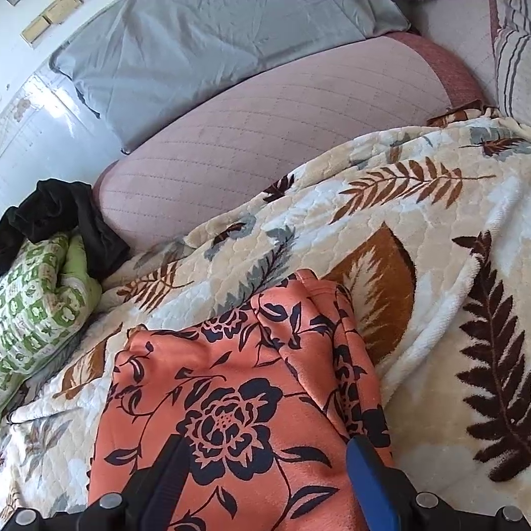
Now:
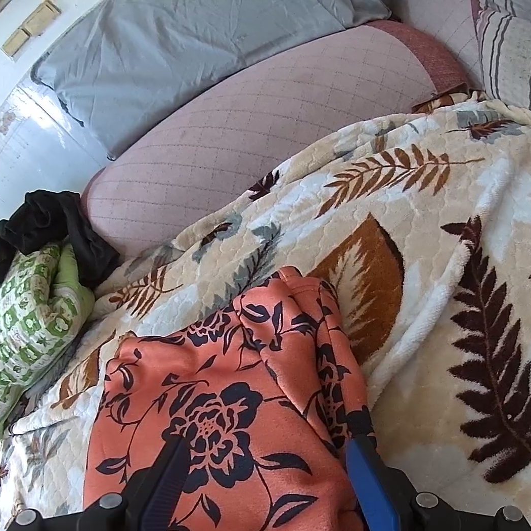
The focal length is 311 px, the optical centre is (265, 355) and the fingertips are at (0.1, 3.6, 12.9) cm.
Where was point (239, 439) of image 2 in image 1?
[259, 433]
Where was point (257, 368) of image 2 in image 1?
[277, 365]
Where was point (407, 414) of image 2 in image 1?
[417, 415]
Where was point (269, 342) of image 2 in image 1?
[288, 340]
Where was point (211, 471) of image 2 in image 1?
[228, 463]
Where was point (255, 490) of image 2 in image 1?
[273, 482]
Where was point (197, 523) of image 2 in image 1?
[213, 515]
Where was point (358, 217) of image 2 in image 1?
[372, 226]
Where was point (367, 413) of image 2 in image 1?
[381, 412]
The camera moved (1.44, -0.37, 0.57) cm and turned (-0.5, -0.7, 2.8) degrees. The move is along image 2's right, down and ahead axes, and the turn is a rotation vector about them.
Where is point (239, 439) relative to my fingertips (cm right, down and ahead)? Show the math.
Same point in image 1: (259, 433)
Lens distortion: small
Corrected for the turn = (259, 433) rotated by (0.5, 0.7, -2.8) degrees = (267, 430)
Shift in x = 267 - 239 = 28 px
Pixels from centre = 267 - 265 = 2 px
Depth = (focal length * move right - pixels from centre * move ahead) / shift = (311 * 1.44 - 2 * 0.57) / 28 = (447.84 - 1.14) / 28 = 446.7 / 28 = 16.0 cm
Right of the camera = (x - centre x) * depth / focal length = (239 - 265) * 16.0 / 311 = -1.3 cm
Down from the camera = (y - centre y) * depth / focal length = (439 - 355) * 16.0 / 311 = 4.3 cm
From the fingertips = (right, down, depth) - fingertips = (-1.3, 4.3, 16.0) - (0.1, 3.6, 12.9) = (-1.4, 0.7, 3.1) cm
Between the fingers? no
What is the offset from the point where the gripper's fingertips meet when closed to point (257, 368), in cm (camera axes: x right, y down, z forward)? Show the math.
Same point in image 1: (277, 365)
Lens distortion: small
Corrected for the turn = (277, 365) rotated by (0.5, 0.7, -2.8) degrees = (281, 362)
Shift in x = 281 - 257 = 24 px
Pixels from centre = 281 - 265 = 16 px
Depth = (focal length * move right - pixels from centre * move ahead) / shift = (311 * 1.44 - 16 * 0.57) / 24 = (447.84 - 9.12) / 24 = 438.72 / 24 = 18.3 cm
Right of the camera = (x - centre x) * depth / focal length = (257 - 265) * 18.3 / 311 = -0.5 cm
Down from the camera = (y - centre y) * depth / focal length = (368 - 355) * 18.3 / 311 = 0.8 cm
From the fingertips = (right, down, depth) - fingertips = (-0.5, 0.8, 18.3) - (0.1, 3.6, 12.9) = (-0.6, -2.8, 5.4) cm
Between the fingers? no
